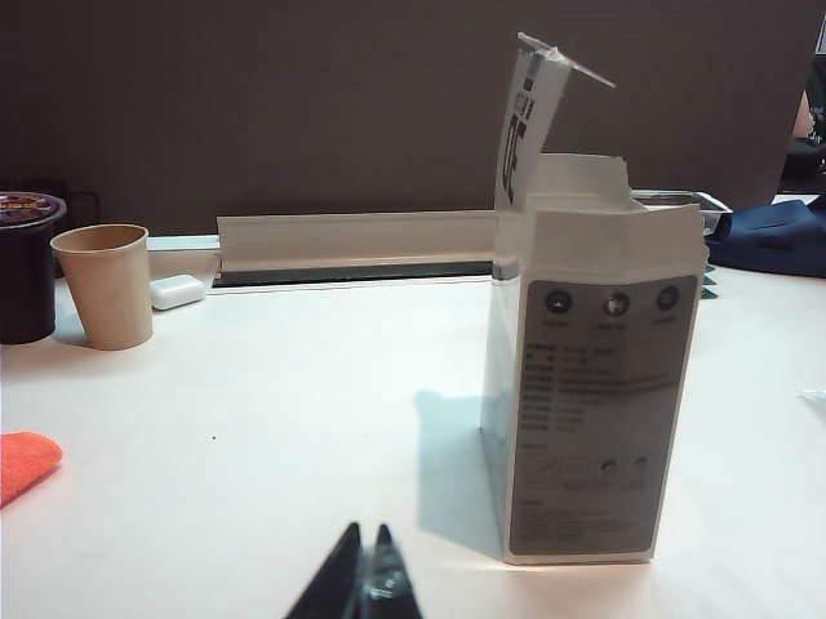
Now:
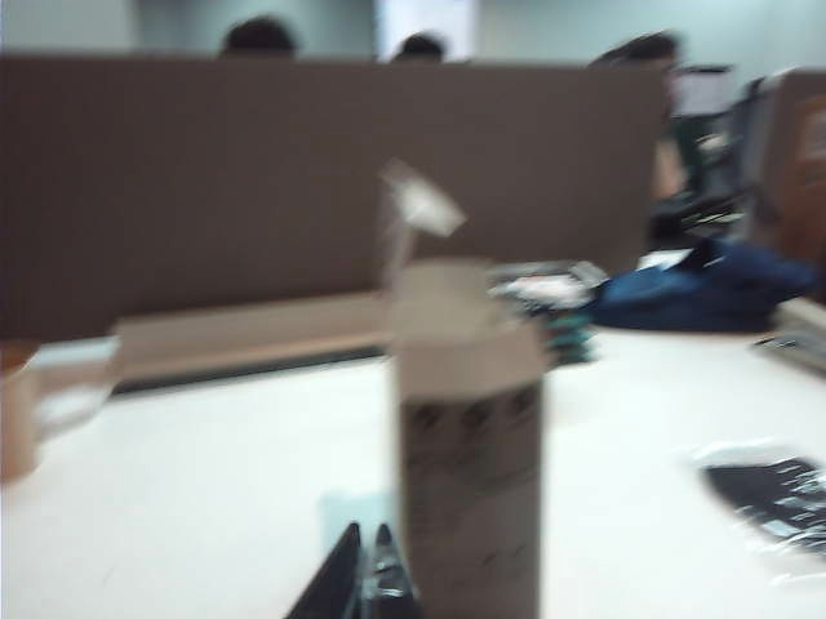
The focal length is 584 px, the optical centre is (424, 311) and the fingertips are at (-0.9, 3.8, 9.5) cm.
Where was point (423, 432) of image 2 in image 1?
[550, 320]
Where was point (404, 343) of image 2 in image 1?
[538, 214]
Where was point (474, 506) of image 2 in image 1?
[600, 406]
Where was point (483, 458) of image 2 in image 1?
[617, 356]
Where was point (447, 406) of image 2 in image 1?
[581, 292]
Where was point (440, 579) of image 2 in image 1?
[551, 480]
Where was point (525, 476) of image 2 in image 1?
[665, 381]
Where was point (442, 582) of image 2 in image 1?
[552, 483]
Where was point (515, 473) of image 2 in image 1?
[653, 377]
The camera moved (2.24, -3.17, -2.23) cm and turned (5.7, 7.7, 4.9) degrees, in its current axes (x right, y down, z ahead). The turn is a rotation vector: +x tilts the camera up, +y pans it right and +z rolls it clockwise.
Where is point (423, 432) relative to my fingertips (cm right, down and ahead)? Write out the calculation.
In image 1: (550, 320)
Lens distortion: small
Without the rotation = (550, 320) rotated by (-5.7, -7.7, -4.9) degrees = (473, 370)
Shift in y = 370 - 432 = -62 px
Pixels from centre = 370 - 311 = 59 px
Depth = (focal length · move down - pixels from centre · move ahead) / shift = (584 · (-3.17) - 59 · (-2.23)) / (-62) = (-1851.28 - (-131.57)) / (-62) = -1719.71 / (-62) = 27.7 cm
Right of the camera = (x - centre x) · depth / focal length = (423 - 424) · 27.7 / 584 = 0.0 cm
Down from the camera = (y - centre y) · depth / focal length = (432 - 311) · 27.7 / 584 = 5.7 cm
Offset = (right, down, depth) - fingertips = (0.0, 5.7, 27.7) - (-0.9, 3.8, 9.5) = (0.9, 1.9, 18.2) cm
Between the fingers? no
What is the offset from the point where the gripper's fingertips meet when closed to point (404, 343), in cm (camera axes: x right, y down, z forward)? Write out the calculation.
In image 1: (538, 214)
Lens distortion: small
Without the rotation = (538, 214) rotated by (-5.7, -7.7, -4.9) degrees = (451, 268)
Shift in y = 268 - 343 = -75 px
Pixels from centre = 268 - 311 = -43 px
Depth = (focal length · move down - pixels from centre · move ahead) / shift = (584 · (-3.17) - (-43) · (-2.23)) / (-75) = (-1851.28 - 95.89) / (-75) = -1947.17 / (-75) = 26.0 cm
Right of the camera = (x - centre x) · depth / focal length = (404 - 424) · 26.0 / 584 = -0.9 cm
Down from the camera = (y - centre y) · depth / focal length = (343 - 311) · 26.0 / 584 = 1.4 cm
Offset = (right, down, depth) - fingertips = (-0.9, 1.4, 26.0) - (-0.9, 3.8, 9.5) = (0.0, -2.4, 16.5) cm
Between the fingers? no
